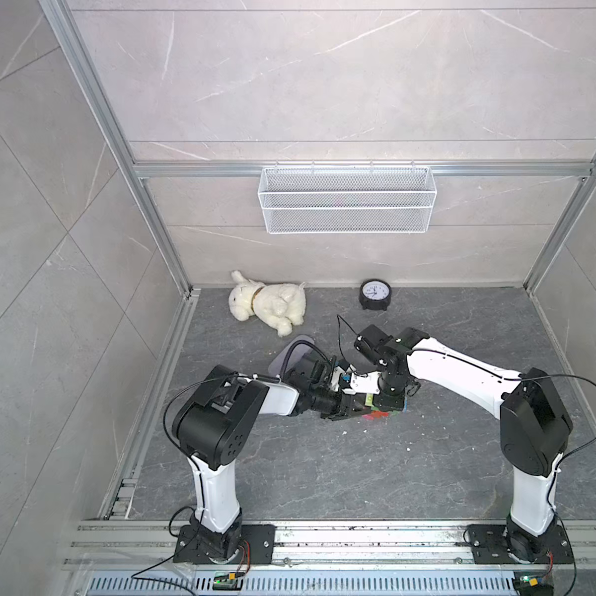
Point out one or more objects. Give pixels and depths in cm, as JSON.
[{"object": "black round clock", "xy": [374, 294], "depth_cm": 117.8}, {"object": "cream plush dog toy", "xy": [279, 306], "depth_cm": 103.0}]
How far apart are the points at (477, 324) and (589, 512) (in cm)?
54.2
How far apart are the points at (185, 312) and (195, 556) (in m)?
0.72
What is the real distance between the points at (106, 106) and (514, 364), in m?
1.21
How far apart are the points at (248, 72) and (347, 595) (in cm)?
109.4
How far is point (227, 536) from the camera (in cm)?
65.1
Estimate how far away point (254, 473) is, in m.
0.85
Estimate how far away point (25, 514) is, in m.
0.65
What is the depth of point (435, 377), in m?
0.60
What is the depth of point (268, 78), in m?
0.78
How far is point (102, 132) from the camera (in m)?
0.84
